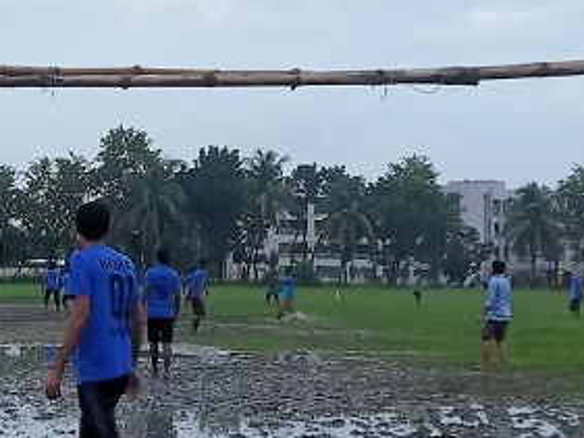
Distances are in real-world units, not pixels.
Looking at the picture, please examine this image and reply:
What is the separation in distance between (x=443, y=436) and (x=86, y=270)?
263 inches

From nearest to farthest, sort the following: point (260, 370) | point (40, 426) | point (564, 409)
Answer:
point (40, 426) → point (564, 409) → point (260, 370)

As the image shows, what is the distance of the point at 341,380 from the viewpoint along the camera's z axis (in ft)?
66.7

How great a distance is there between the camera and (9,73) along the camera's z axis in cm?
669

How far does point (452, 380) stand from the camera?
67.6ft

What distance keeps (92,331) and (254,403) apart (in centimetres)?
864

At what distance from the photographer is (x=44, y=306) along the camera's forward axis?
48.3 m

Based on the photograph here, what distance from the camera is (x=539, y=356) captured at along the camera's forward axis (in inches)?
1021

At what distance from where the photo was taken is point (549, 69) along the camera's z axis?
23.3 ft

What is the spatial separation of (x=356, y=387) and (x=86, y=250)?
11.5 metres

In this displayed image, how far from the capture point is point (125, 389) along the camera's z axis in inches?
321

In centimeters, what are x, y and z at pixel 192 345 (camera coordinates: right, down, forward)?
(-222, 283, 2846)

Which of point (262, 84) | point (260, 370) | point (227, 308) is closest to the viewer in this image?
point (262, 84)

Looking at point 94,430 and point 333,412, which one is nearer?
point 94,430

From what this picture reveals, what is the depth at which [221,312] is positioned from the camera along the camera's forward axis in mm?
49574

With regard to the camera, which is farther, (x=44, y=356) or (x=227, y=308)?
(x=227, y=308)

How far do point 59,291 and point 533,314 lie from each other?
58.7 feet

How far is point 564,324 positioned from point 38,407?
2721cm

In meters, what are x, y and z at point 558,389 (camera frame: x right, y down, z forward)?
(3.77, 2.46, 19.44)

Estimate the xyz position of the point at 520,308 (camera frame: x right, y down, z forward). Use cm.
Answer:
(1004, 400, 5987)

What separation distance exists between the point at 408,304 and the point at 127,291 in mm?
60061

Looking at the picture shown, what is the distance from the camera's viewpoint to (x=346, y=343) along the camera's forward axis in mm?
30836
